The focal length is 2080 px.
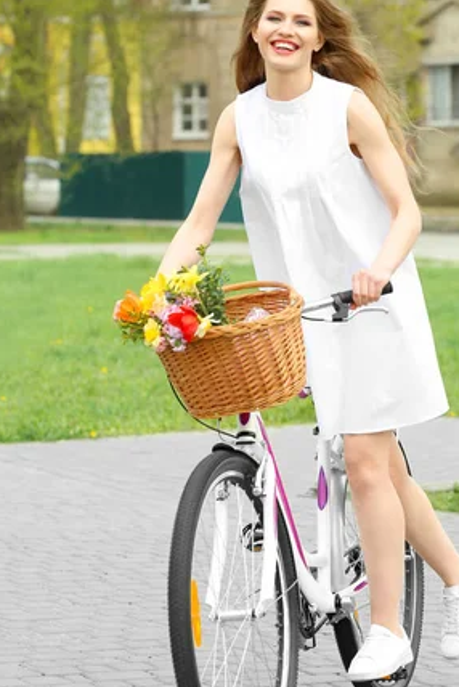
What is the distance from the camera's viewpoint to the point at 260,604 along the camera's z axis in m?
4.85

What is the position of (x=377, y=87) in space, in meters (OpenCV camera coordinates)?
(0.38, -0.65, 5.31)

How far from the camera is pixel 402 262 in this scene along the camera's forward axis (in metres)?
5.07

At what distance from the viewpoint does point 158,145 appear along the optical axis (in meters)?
56.5

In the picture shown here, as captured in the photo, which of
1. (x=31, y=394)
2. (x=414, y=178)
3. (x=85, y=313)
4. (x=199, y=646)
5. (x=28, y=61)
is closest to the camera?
(x=199, y=646)

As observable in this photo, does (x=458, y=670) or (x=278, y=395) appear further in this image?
(x=458, y=670)

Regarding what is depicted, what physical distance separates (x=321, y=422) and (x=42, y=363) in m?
9.71

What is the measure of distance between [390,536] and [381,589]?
141 millimetres

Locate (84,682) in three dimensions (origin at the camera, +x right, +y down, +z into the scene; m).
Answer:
(-0.40, 0.94, 5.78)

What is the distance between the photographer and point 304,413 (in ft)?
39.9

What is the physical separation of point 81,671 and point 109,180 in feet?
133

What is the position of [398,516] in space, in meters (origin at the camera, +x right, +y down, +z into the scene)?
(0.43, 0.43, 5.23)

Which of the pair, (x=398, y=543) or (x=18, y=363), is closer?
(x=398, y=543)

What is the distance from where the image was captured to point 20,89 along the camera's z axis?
3406 cm

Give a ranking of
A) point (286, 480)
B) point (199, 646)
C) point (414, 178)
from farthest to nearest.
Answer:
point (286, 480) → point (414, 178) → point (199, 646)

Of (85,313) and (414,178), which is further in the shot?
(85,313)

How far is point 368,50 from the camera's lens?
213 inches

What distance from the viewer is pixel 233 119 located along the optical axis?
517 cm

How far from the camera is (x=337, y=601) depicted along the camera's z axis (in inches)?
207

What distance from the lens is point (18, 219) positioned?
1470 inches

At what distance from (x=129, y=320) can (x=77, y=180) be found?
42.0 m

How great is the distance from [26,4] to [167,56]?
5.30m

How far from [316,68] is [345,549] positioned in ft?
4.09
